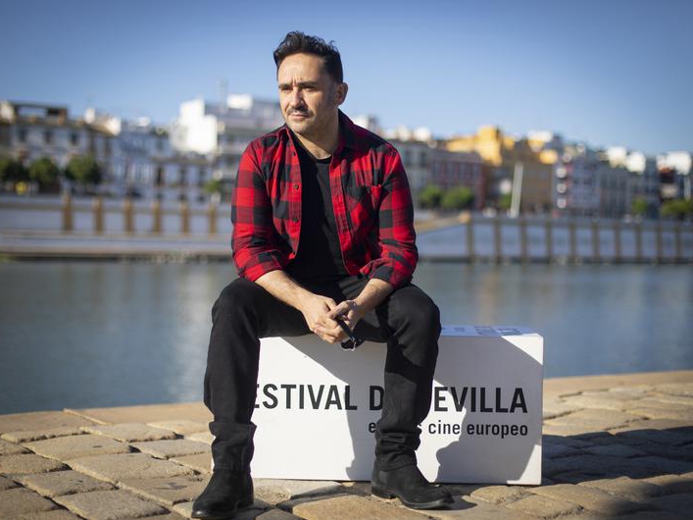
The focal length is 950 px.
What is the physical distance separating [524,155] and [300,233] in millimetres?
78236

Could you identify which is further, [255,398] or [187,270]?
[187,270]

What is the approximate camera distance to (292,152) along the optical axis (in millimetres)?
2514

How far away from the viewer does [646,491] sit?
242cm

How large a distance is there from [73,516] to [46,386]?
20.3 ft

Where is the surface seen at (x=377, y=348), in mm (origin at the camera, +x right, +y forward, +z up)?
(83, 2519, -234)

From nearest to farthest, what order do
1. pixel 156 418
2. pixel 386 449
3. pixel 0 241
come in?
pixel 386 449 < pixel 156 418 < pixel 0 241

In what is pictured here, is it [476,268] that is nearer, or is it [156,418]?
[156,418]

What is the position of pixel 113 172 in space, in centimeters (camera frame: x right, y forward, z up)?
(-1404, 5748, 528)

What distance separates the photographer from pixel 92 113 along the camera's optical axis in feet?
212

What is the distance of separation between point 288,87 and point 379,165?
1.03ft

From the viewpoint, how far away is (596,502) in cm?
229

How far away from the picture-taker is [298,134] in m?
2.56

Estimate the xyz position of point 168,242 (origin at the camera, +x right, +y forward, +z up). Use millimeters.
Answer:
(-8579, 45929, 825)

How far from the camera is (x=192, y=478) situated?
8.22ft

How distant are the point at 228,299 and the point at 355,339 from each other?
1.13 ft

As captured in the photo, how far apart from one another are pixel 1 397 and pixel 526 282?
2744 centimetres

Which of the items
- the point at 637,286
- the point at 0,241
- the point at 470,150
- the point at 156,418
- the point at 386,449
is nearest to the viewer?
the point at 386,449

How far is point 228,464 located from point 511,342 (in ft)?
2.66

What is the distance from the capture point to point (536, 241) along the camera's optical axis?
5875cm

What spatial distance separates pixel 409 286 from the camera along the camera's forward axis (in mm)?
2470

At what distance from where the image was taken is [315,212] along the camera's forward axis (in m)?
2.53

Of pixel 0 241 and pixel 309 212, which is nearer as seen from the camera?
pixel 309 212
